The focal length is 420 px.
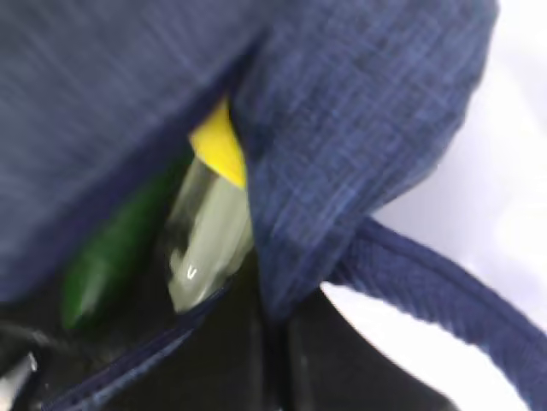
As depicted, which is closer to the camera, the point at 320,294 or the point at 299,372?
the point at 299,372

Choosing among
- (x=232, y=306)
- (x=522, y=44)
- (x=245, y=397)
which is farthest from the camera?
(x=522, y=44)

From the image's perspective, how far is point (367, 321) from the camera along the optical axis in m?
0.201

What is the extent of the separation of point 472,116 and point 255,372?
0.156 metres

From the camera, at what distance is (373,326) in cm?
19.9

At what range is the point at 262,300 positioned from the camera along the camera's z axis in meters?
0.091

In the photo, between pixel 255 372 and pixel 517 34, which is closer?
pixel 255 372

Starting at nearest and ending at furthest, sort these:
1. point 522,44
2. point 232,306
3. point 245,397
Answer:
point 245,397, point 232,306, point 522,44

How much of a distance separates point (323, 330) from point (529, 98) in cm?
14.0

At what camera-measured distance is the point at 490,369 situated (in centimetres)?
16.5

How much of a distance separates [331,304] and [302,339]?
0.015 m

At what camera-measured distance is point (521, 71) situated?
0.169 meters

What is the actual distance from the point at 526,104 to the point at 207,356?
0.158 metres

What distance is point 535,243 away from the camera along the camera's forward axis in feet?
0.522

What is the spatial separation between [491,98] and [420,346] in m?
0.109

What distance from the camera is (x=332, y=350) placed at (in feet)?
0.236

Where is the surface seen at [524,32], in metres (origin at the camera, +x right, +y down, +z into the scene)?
(0.100, -0.063, 0.169)

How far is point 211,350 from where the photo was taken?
0.072 meters

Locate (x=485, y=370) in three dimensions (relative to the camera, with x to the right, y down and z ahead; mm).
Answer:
(83, 71, 166)

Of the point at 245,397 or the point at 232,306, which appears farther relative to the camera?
the point at 232,306

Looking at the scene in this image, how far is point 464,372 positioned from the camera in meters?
0.171

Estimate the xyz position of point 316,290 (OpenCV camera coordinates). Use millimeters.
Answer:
(9, 22, 94)
